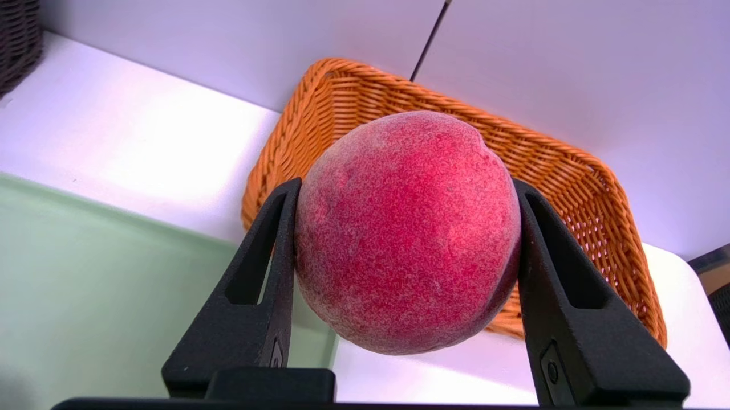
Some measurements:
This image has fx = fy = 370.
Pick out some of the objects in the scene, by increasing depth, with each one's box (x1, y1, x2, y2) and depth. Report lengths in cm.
- light green tray: [0, 174, 336, 410], 23.8 cm
- orange wicker basket: [241, 59, 667, 348], 32.3 cm

